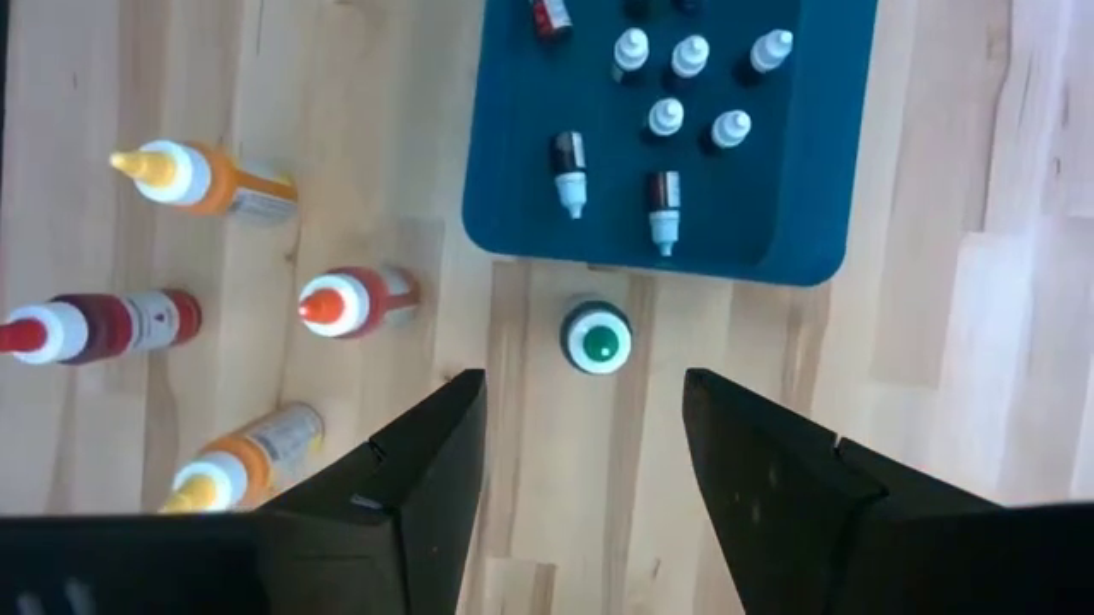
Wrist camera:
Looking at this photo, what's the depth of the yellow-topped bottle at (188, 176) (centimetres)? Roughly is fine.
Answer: 24 cm
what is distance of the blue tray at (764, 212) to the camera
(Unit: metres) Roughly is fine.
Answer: 0.33 m
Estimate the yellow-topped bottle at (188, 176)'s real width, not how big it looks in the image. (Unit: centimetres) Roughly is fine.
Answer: 3 cm
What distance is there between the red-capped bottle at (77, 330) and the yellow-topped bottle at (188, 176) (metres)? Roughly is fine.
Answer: 0.09 m
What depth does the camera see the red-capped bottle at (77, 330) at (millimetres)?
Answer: 254 mm
